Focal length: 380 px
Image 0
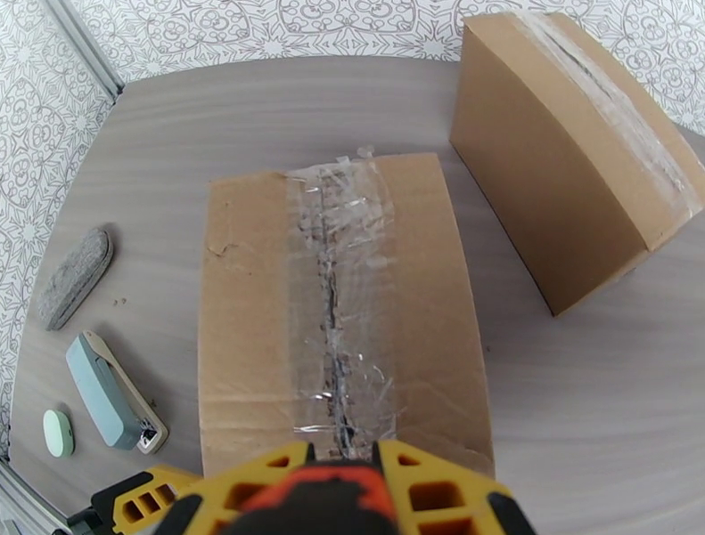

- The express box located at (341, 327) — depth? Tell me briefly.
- Around 16.7 centimetres.
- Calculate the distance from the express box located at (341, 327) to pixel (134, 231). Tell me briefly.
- I get 35.9 centimetres.
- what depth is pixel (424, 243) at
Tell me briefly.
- It's 17.9 centimetres away.
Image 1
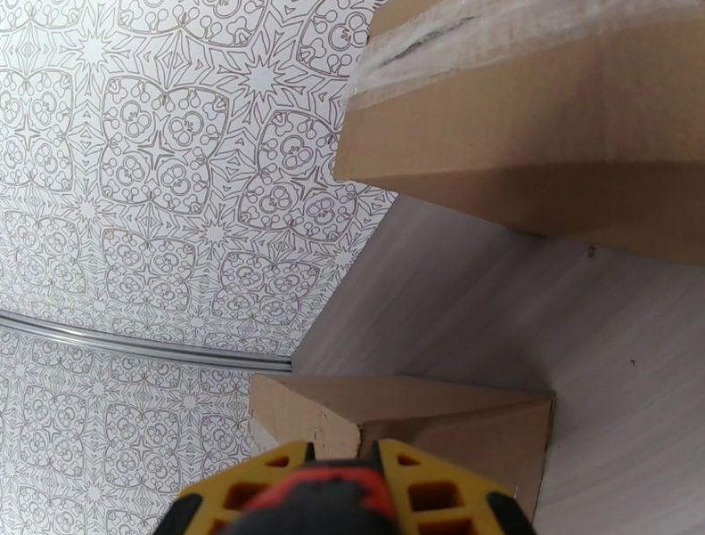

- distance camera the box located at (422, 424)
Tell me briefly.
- That's 17.4 centimetres.
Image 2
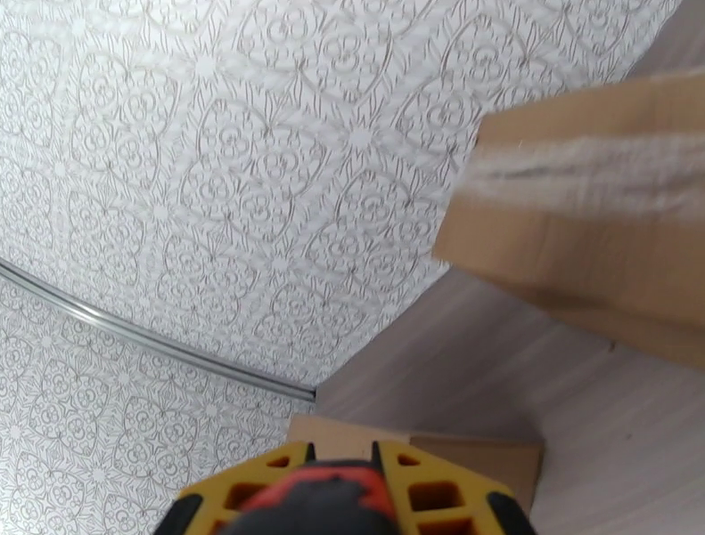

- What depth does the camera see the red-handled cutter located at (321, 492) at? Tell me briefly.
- The depth is 5.7 centimetres.
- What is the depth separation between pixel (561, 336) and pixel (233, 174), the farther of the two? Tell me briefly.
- 15.4 centimetres farther.
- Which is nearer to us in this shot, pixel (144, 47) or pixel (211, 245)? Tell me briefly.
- Pixel (144, 47), I think.
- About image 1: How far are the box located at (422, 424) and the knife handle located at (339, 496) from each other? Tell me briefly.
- ~13.0 centimetres
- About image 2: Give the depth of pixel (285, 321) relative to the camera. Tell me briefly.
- The camera is 68.5 centimetres from pixel (285, 321).
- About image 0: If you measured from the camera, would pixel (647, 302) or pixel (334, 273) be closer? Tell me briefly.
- Pixel (334, 273) is closer.
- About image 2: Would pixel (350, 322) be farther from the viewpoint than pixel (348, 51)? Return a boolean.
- true
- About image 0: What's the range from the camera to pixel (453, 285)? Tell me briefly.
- Around 17.0 centimetres.
